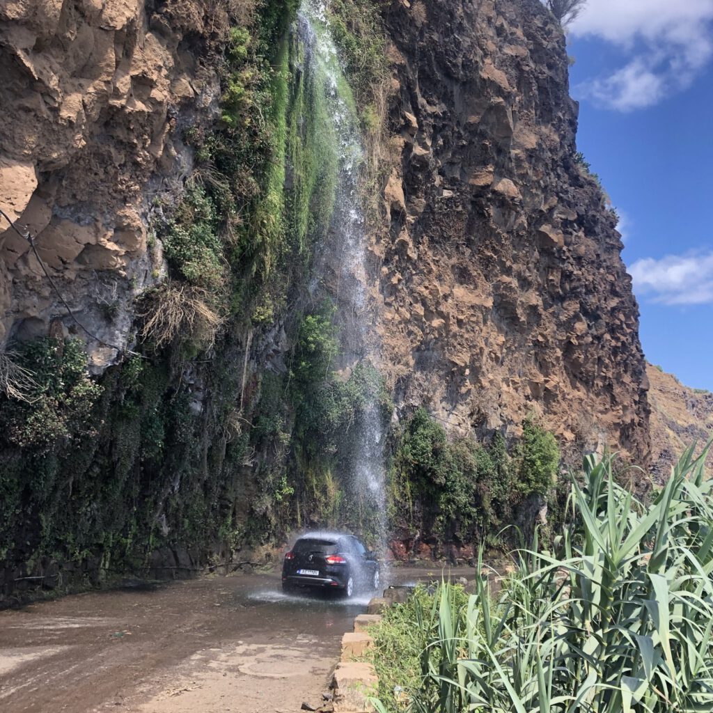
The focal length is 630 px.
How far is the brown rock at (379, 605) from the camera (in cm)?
869.5
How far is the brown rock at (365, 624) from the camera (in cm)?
775.0
